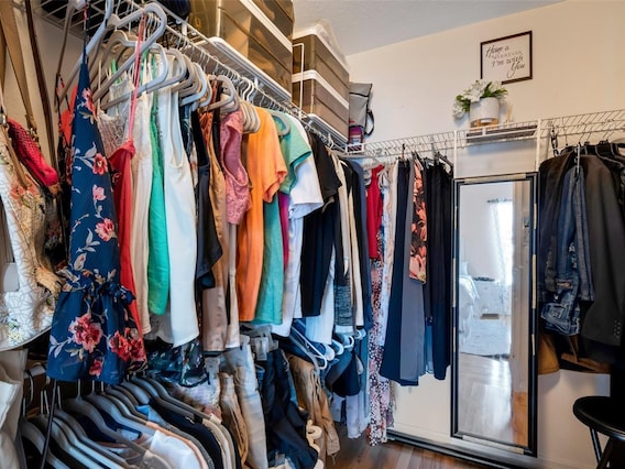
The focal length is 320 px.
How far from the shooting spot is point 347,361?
1494 mm

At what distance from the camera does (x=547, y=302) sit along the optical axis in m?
1.49

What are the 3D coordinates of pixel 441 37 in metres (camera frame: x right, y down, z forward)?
(0.80, -1.21, 1.98)

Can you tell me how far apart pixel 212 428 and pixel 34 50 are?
100 cm

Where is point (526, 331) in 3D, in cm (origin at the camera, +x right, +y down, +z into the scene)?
(108, 49, 161)

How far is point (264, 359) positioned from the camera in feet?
4.10

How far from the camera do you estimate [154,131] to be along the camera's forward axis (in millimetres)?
763

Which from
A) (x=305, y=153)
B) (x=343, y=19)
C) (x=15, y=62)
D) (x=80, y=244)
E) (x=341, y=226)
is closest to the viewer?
(x=80, y=244)

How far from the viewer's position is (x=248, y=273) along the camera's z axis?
0.96m

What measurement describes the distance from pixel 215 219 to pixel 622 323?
158 centimetres

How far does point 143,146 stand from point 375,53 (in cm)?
193

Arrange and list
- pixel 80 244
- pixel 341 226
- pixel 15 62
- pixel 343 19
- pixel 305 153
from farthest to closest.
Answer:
pixel 343 19
pixel 341 226
pixel 305 153
pixel 15 62
pixel 80 244

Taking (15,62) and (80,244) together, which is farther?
(15,62)

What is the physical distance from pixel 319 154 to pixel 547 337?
1.47m

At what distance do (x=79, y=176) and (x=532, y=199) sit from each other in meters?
1.79

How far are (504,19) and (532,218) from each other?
119cm

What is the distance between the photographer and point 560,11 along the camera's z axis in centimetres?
171

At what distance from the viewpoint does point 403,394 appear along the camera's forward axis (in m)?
2.08

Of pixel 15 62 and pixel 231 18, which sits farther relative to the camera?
pixel 231 18

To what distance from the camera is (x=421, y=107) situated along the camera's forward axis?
6.64ft

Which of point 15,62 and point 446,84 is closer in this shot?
point 15,62

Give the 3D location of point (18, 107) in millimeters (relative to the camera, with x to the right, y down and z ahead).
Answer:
(-780, -338, 888)

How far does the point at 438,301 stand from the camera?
63.3 inches
